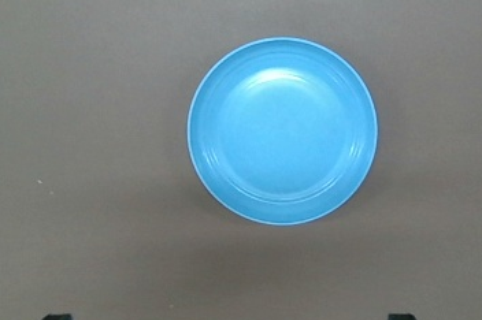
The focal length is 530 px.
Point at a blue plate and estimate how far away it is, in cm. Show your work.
Pixel: (281, 114)
Edge pixels: (215, 64), (348, 197)
Size in pixels = √((348 - 215)² + (197 - 64)²) = 188 px
Real size ≈ 19.6 cm
Depth = focal length × real size / size in pixels = 530 × 19.6 / 188 = 55.3 cm
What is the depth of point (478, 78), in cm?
56.8
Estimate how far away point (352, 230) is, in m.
0.59
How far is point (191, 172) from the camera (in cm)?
58.0
